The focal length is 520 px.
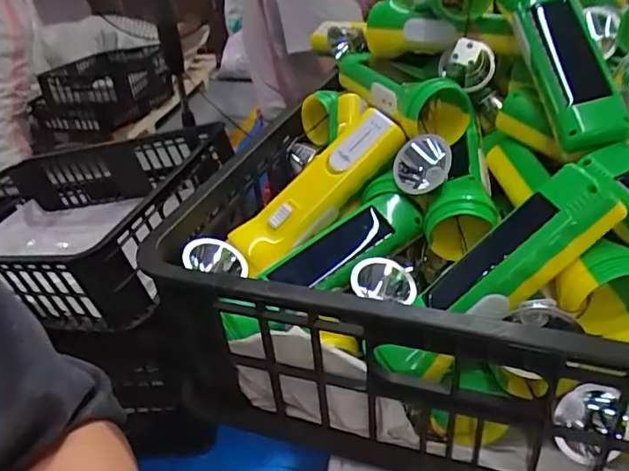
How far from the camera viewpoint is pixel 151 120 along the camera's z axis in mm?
2037

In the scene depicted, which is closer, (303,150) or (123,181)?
(303,150)

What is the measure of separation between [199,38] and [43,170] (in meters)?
1.333

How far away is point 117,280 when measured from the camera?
2.296ft

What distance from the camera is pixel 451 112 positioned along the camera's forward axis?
401 mm

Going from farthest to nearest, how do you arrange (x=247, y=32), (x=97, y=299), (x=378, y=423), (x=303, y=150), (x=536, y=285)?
(x=247, y=32) > (x=97, y=299) > (x=303, y=150) > (x=378, y=423) > (x=536, y=285)

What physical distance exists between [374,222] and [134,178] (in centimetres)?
78.1

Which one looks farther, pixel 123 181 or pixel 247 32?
pixel 123 181

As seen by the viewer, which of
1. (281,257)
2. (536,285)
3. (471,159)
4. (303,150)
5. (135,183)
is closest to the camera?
(536,285)

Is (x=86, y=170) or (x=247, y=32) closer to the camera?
(x=247, y=32)

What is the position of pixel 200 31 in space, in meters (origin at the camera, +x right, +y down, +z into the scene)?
(-0.475, -0.853, 2.195)

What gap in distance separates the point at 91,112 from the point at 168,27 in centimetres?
72.6

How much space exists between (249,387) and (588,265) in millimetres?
227

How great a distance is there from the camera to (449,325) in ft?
0.822

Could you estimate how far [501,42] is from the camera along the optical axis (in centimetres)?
43.9

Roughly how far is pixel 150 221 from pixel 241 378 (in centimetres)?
45.2

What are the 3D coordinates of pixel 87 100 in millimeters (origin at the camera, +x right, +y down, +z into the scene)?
(-844, -503, 1980)

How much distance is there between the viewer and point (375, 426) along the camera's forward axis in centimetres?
33.4

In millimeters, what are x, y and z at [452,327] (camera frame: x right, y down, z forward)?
(67, 45, 250)

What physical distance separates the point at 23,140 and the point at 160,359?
1511 millimetres

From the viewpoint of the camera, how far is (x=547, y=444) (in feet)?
0.997

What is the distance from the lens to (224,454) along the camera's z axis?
1.110 m

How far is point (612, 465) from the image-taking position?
0.286m
